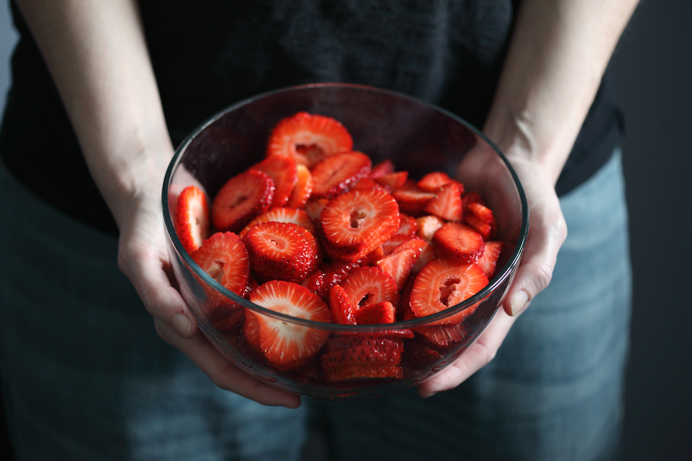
Along the camera's viewing axis, the halved strawberry @ (x=308, y=138) is 40 centimetres out.
Along the camera's viewing axis, the spot at pixel (x=374, y=243) is 34 centimetres out.
Along the camera's viewing axis, the spot at pixel (x=90, y=5) is 38 centimetres out.
Along the camera's viewing axis, the spot at pixel (x=528, y=103) is 41 centimetres out.
Along the camera's viewing axis, the spot at pixel (x=33, y=321) is 47 centimetres out.
From the spot at pixel (x=33, y=321) to the halved strawberry @ (x=308, y=138) it is 24 centimetres.
